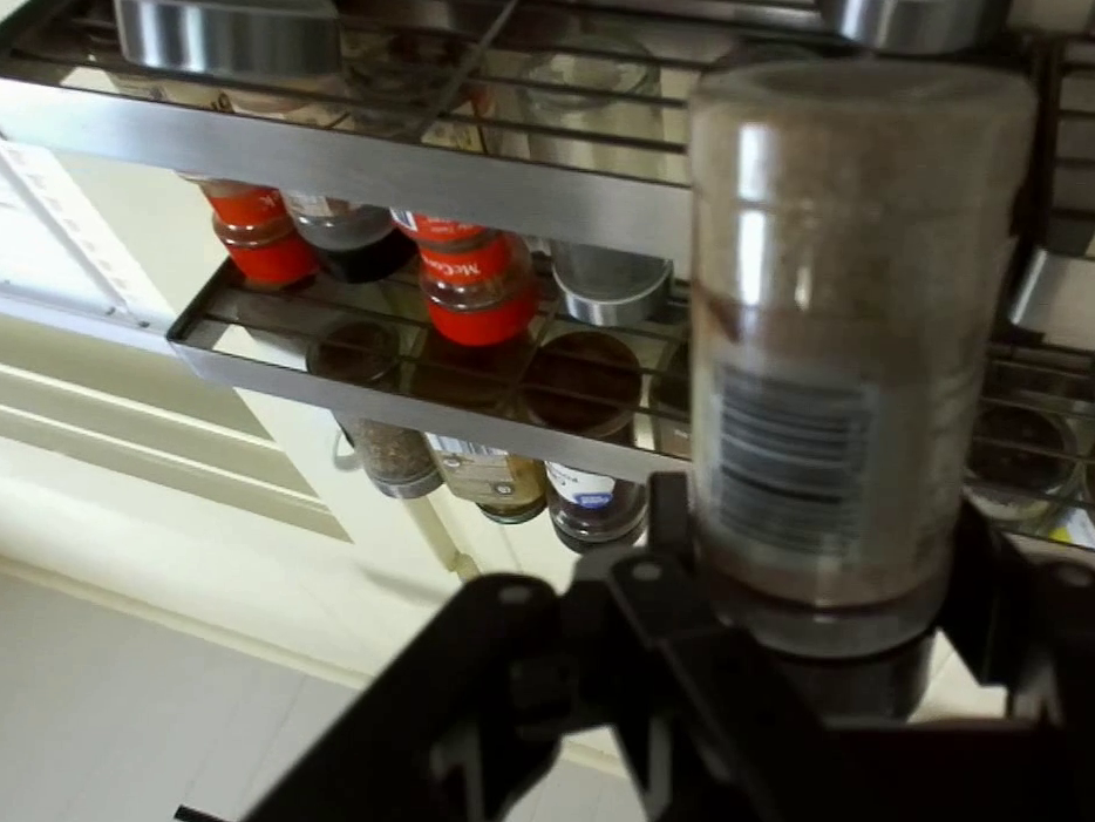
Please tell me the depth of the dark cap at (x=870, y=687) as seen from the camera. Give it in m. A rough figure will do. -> 0.13 m, roughly.
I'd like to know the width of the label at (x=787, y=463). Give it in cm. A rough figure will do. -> roughly 2 cm
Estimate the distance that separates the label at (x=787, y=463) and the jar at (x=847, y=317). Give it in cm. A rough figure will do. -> My estimate is 2 cm.
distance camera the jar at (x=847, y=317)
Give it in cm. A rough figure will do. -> Depth: 11 cm.
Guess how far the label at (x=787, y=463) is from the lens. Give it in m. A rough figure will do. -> It's 0.12 m away.
